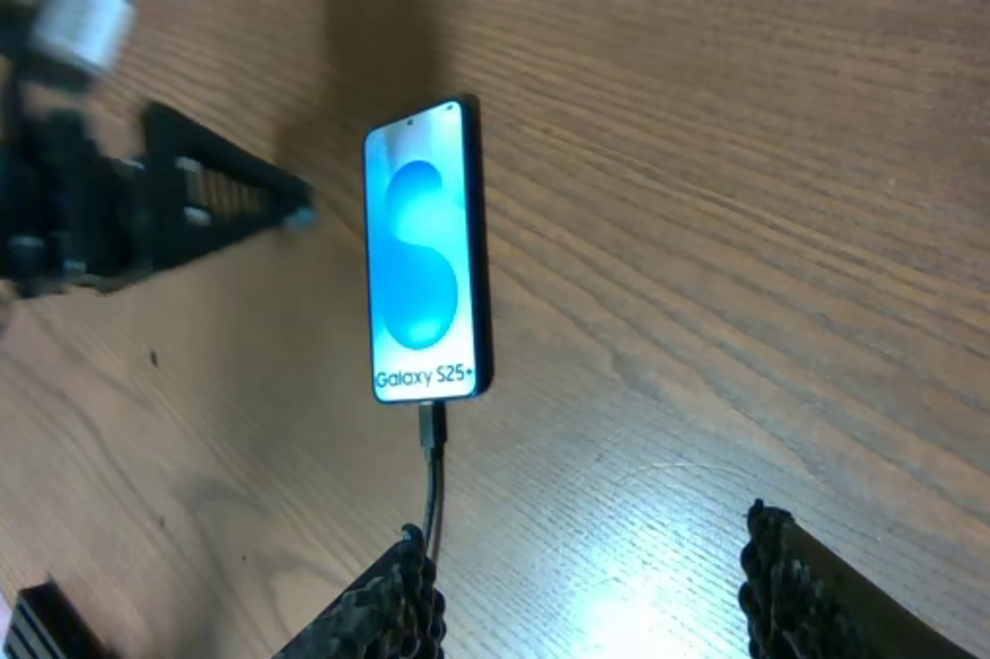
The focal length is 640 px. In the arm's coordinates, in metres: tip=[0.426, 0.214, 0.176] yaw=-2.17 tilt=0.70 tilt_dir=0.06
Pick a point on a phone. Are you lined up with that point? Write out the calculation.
Phone: at (421, 153)
Spot straight below the gripper: (778, 480)
Error right in the image ≈ -0.177 m
Error up in the image ≈ 0.165 m
Image right, in the arm's axes = (cos(yaw), sin(yaw)) = (cos(-2.17), sin(-2.17)) = (-0.564, -0.826)
Image up, in the arm's axes = (-sin(yaw), cos(yaw)) = (0.826, -0.564)
Move = error right × image right + error up × image up = -0.177 × (-0.564, -0.826) + 0.165 × (0.826, -0.564) = (0.236, 0.053) m
New position = tip + move = (0.426, 0.214) + (0.236, 0.053) = (0.662, 0.267) m
Length of the move = √(0.236² + 0.053²) = 0.242 m
Lined up (within 0.02 m)? 0.242 ≥ 0.02, so no
